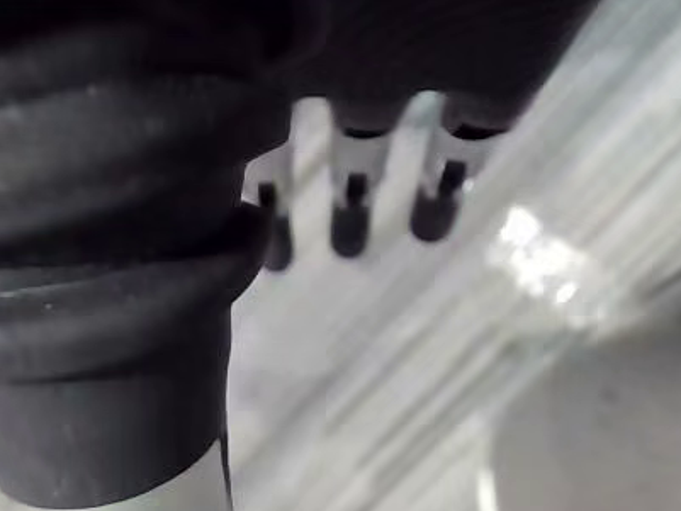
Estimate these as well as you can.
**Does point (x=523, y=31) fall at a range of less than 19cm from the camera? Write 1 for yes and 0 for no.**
1

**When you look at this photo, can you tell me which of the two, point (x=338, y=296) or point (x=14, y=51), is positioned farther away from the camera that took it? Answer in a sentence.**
Comparing point (x=14, y=51) and point (x=338, y=296), the more distant object is point (x=338, y=296).

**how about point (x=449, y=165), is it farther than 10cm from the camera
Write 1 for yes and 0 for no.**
1

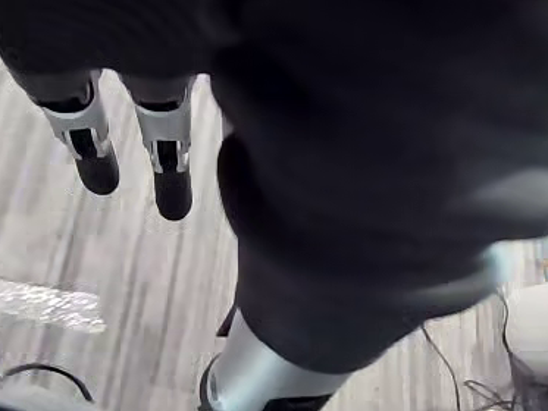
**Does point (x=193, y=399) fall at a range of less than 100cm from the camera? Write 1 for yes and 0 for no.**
1

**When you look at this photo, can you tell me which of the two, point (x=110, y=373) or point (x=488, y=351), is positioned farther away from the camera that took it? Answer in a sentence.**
Comparing point (x=488, y=351) and point (x=110, y=373), the more distant object is point (x=488, y=351).

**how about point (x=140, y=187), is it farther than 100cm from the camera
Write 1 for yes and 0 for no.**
0

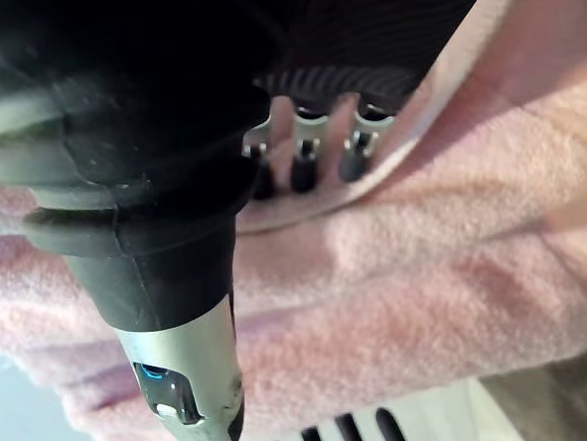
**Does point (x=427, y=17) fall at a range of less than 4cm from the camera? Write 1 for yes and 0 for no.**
0

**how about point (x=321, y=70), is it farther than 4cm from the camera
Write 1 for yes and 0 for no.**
1

